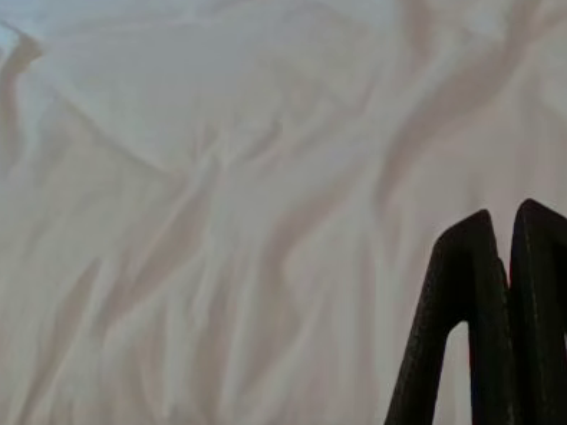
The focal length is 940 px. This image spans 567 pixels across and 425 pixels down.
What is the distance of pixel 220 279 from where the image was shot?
43.3 centimetres

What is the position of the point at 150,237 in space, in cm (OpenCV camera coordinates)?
(-6.2, 1.3, 45.8)

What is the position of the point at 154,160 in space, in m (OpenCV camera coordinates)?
(-0.065, -0.027, 0.500)

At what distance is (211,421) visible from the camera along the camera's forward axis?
397 millimetres

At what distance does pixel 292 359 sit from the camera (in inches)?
15.88

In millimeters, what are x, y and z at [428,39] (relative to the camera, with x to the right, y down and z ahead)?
(90, -105, 563)

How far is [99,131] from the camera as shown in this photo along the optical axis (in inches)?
20.74

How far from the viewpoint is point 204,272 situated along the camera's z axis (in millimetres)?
437

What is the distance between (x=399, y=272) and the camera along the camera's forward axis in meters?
0.42

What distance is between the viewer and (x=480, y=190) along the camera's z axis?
0.44 metres

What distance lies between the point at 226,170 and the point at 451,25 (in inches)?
7.38

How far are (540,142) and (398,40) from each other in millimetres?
135

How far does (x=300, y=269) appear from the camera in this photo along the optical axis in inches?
16.85

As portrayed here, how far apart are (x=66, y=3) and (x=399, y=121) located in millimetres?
274

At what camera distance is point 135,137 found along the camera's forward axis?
520 mm

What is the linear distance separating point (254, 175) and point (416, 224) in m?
0.09
